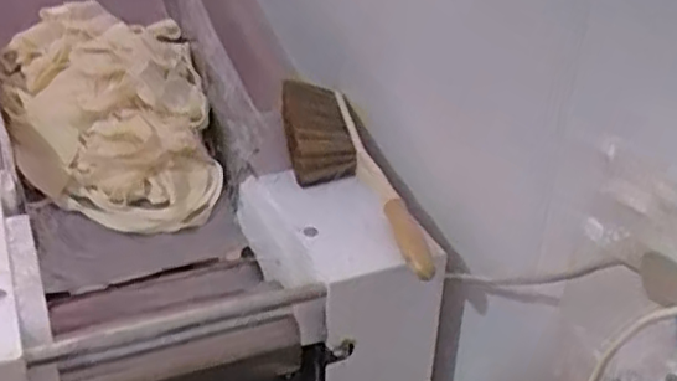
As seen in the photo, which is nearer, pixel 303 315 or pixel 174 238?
pixel 303 315

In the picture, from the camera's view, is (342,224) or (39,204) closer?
(342,224)

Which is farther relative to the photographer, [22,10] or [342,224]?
[22,10]

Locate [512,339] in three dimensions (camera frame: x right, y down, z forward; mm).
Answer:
(172, 147, 789)

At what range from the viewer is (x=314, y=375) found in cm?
82.3

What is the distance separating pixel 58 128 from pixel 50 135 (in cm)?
1.4

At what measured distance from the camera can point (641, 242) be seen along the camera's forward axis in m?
0.50

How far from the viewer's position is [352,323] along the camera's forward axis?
795 mm

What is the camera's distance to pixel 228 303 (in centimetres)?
74.7

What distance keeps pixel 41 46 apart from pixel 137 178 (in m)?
0.23

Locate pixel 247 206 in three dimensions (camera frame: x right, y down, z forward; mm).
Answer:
(-100, 18, 875)

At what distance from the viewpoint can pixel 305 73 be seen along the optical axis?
110.1cm

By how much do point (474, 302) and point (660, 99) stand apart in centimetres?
27.7

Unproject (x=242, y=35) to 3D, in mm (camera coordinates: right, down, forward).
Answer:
(-160, -258, 1325)

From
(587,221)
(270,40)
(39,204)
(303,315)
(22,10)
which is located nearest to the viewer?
(587,221)

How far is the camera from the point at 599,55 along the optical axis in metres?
0.65

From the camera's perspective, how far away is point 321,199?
0.87 metres

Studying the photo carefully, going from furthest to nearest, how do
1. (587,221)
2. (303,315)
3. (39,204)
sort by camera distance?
(39,204) > (303,315) > (587,221)

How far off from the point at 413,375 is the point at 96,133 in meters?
0.45

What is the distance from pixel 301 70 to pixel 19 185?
1.349ft

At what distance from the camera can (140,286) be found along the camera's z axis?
85.7 cm

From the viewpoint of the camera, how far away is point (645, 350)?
0.54 metres

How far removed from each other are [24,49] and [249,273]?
40.4 centimetres
